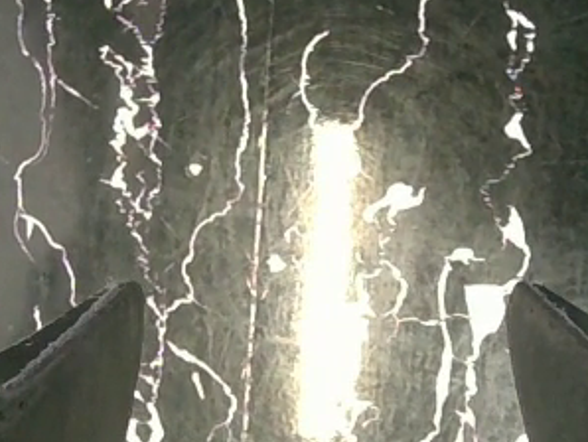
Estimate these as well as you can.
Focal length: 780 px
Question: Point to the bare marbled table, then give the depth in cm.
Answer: (326, 16), 27.2cm

